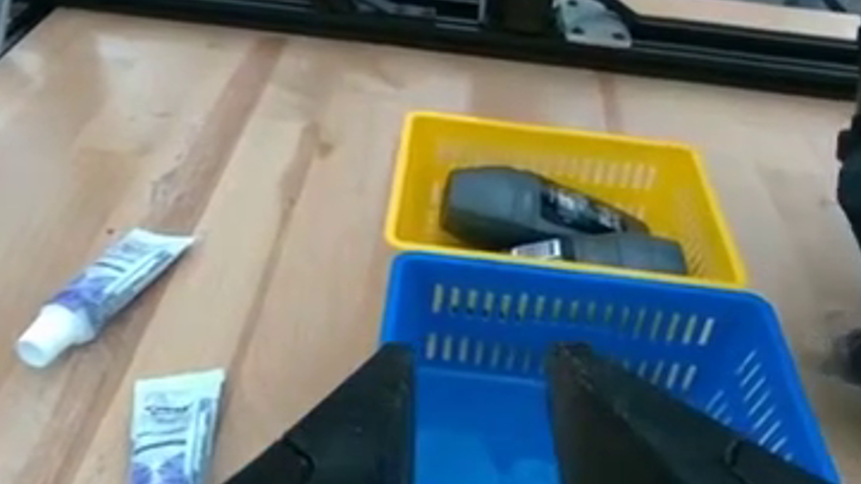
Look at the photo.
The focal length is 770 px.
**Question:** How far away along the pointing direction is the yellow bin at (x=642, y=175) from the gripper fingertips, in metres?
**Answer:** 0.289 metres

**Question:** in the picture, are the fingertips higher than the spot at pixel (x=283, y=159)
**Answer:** no

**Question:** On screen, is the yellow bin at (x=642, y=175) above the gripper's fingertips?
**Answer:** yes

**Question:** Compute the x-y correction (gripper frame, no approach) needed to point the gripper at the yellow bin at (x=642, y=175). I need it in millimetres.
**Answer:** right 112 millimetres and down 53 millimetres

